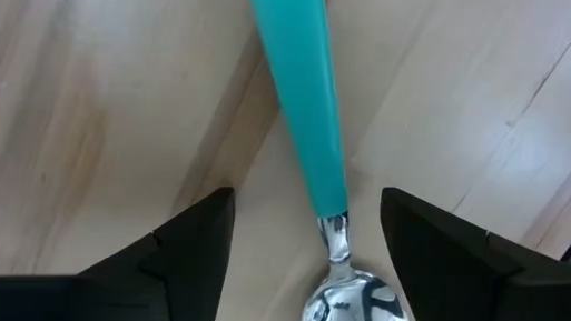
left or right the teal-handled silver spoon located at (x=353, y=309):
Right
